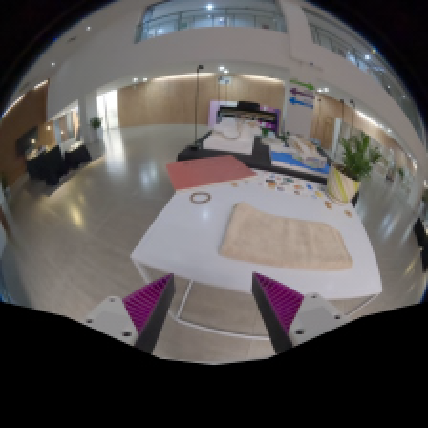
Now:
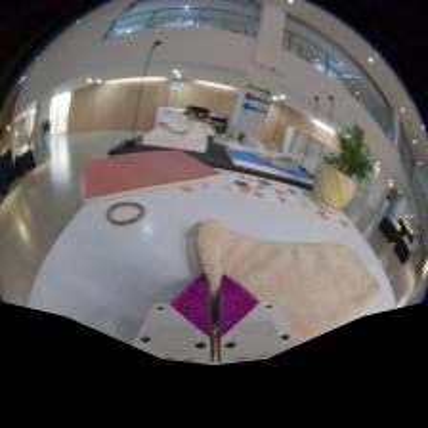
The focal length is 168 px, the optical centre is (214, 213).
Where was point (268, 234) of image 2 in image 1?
[276, 212]
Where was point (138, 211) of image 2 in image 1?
[207, 196]
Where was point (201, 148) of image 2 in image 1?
[248, 150]
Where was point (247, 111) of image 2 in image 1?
[294, 106]
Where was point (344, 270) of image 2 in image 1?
[320, 238]
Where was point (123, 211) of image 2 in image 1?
[199, 196]
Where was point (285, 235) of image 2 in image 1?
[287, 214]
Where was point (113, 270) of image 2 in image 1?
[196, 221]
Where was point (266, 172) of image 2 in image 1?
[296, 171]
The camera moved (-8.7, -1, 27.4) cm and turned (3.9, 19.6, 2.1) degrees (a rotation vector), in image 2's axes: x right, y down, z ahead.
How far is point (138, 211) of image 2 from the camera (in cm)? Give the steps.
Same point in image 1: (207, 196)
Lens distortion: too large to triangulate
Depth ≈ 28.5 cm
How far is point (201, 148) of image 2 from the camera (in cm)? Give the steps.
Same point in image 1: (248, 150)
Lens distortion: too large to triangulate
Depth ≈ 80.7 cm
